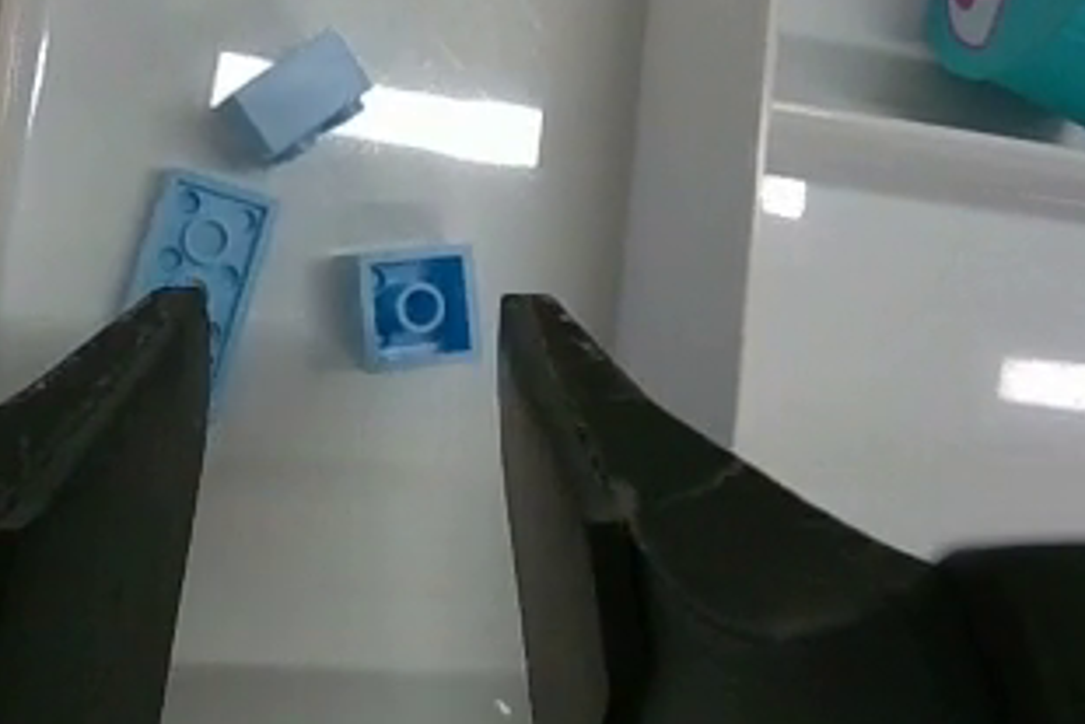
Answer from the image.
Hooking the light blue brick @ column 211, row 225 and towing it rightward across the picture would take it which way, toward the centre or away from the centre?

Toward the centre

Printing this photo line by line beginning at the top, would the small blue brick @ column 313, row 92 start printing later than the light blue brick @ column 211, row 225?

No

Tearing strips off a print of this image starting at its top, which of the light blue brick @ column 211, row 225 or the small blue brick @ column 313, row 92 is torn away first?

The small blue brick

